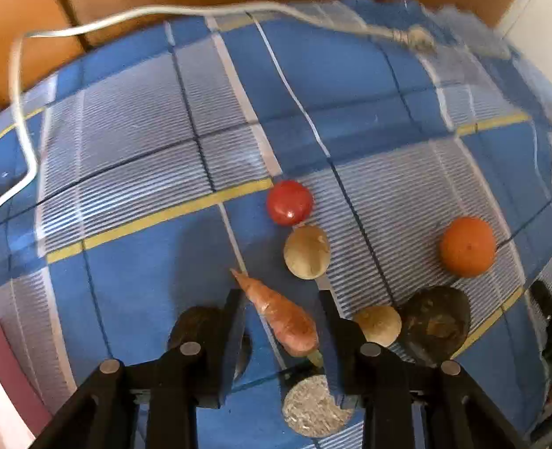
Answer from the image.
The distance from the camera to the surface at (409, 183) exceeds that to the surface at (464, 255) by 40 mm.
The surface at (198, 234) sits 153 mm from the camera.
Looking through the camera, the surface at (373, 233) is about 163 mm away.
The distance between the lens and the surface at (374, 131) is 186 mm.
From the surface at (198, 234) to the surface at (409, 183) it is 147 mm.
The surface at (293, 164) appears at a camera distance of 172 mm.
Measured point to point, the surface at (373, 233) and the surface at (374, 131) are 80 mm apart.
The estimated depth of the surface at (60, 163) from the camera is 155 mm.
